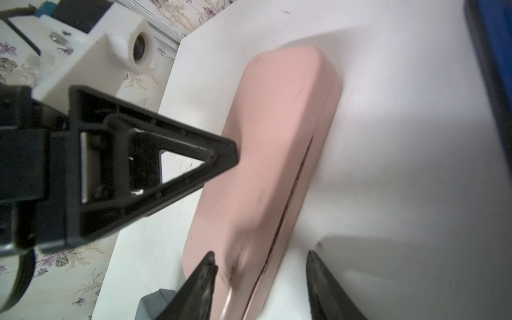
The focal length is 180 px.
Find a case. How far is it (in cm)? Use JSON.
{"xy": [276, 138], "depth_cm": 9.4}
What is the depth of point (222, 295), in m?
0.10
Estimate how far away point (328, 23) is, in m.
0.12
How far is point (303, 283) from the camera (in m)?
0.10
